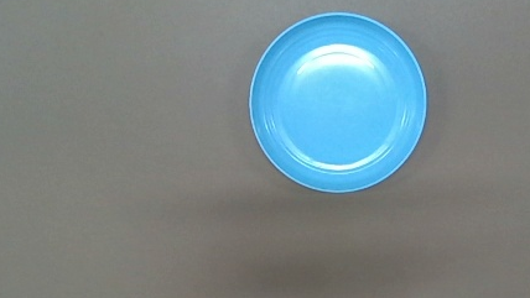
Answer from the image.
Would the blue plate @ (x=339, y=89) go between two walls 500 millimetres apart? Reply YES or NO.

YES

